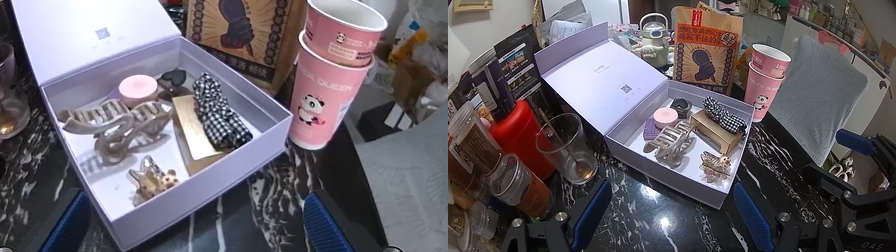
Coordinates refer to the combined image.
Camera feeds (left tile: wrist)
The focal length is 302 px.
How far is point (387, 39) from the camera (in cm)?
184.2
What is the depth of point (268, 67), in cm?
40.1
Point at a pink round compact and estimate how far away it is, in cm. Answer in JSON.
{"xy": [137, 87], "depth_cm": 37.5}
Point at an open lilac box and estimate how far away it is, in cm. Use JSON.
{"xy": [204, 199], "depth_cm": 28.6}
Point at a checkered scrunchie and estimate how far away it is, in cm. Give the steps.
Pixel: (219, 111)
Edges: (201, 123), (229, 105)
Size in pixels = √((229 - 201)² + (123 - 105)²) = 33 px
Physical size ≈ 3.6 cm
Distance = focal length · physical size / size in pixels = 302 · 3.6 / 33 = 32.9 cm
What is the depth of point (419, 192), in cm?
57.3
